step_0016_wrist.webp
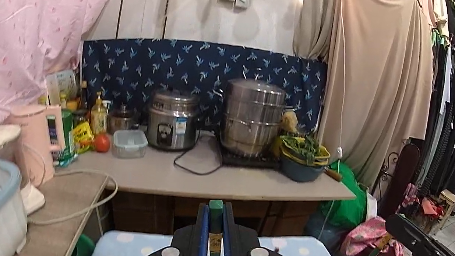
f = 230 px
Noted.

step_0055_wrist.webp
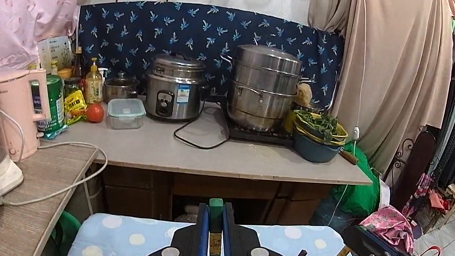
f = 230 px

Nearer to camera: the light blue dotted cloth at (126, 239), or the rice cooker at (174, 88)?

light blue dotted cloth

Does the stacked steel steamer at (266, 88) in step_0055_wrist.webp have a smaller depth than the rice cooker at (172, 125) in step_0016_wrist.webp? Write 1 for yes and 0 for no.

1

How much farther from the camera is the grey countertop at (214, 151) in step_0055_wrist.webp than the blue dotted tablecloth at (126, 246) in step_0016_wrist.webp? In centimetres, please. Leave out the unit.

25.5

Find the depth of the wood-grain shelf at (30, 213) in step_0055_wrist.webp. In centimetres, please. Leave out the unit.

35.4

